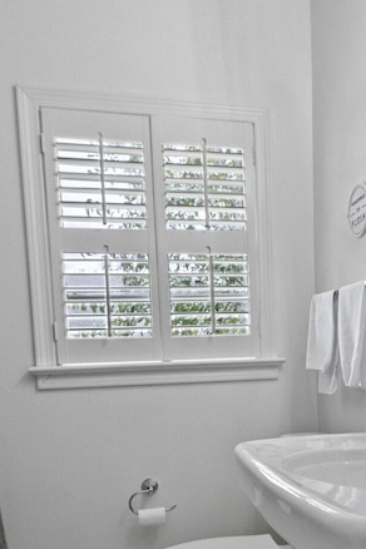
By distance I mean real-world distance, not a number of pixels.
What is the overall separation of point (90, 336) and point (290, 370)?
752mm

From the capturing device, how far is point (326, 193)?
2146 millimetres

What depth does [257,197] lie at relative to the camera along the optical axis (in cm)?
225

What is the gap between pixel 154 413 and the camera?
2.08 meters

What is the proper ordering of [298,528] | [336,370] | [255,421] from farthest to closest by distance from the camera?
[255,421], [336,370], [298,528]

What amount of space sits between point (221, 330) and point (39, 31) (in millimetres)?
1158

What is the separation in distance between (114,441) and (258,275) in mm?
818

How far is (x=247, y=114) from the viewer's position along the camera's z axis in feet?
7.51

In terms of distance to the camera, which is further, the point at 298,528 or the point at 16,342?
the point at 16,342

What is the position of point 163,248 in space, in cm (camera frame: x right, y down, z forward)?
(-6, -8, 217)

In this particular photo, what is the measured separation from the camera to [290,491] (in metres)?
0.80

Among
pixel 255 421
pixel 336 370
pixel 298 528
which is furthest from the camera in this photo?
pixel 255 421

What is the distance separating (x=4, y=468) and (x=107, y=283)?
2.41ft

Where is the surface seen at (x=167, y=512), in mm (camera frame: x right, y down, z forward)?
(-65, 872, 2017)

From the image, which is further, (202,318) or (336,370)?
(202,318)

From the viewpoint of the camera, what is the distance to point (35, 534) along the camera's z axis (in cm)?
196

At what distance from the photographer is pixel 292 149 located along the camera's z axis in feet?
7.54

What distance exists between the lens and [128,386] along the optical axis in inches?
81.7

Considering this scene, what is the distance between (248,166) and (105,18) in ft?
2.23

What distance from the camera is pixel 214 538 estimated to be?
6.02 feet

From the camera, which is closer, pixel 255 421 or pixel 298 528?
pixel 298 528

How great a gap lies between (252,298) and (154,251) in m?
0.40

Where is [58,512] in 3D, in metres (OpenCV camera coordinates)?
(-0.45, 0.84, 1.99)
